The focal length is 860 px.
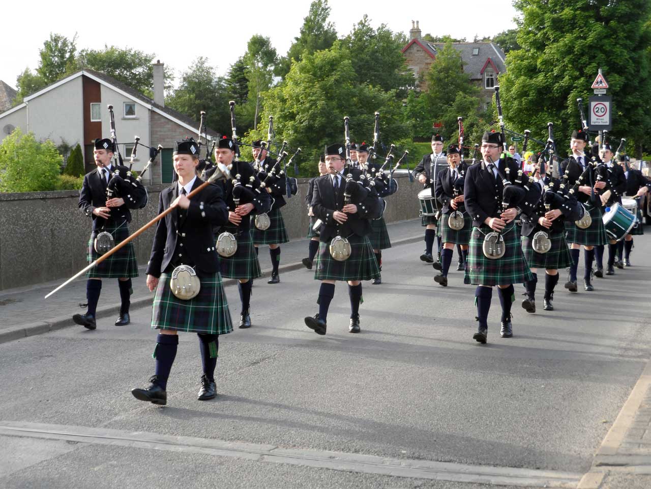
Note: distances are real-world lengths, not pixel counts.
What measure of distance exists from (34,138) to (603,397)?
140 ft

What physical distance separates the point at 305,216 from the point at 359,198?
32.7 ft

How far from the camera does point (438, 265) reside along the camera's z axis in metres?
12.1

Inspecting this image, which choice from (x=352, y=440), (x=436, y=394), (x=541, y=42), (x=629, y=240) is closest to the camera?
(x=352, y=440)

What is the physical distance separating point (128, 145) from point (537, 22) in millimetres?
29302

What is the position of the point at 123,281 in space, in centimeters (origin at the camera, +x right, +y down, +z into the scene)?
(-200, 36, 848)

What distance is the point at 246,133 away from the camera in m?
60.3

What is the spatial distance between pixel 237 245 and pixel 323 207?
0.99 meters

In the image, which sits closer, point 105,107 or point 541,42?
point 541,42

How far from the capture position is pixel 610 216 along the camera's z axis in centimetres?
1156

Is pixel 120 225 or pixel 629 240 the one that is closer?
pixel 120 225

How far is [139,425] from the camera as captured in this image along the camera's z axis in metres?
5.05

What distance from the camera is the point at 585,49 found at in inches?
1144

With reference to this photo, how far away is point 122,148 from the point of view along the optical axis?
52.4 meters

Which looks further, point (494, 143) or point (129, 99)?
point (129, 99)

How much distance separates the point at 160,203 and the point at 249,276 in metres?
2.57

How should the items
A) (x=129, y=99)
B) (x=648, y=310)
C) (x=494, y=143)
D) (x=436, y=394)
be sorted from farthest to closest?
(x=129, y=99) > (x=648, y=310) > (x=494, y=143) > (x=436, y=394)

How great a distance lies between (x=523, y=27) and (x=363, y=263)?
25407 mm

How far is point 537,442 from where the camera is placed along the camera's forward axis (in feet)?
15.4

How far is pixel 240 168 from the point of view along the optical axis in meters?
8.20

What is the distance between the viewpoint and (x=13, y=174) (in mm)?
40812

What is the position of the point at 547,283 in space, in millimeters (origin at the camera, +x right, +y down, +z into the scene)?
(2355, 418, 9102)

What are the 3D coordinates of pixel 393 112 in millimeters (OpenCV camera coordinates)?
(3859, -7417, 48406)
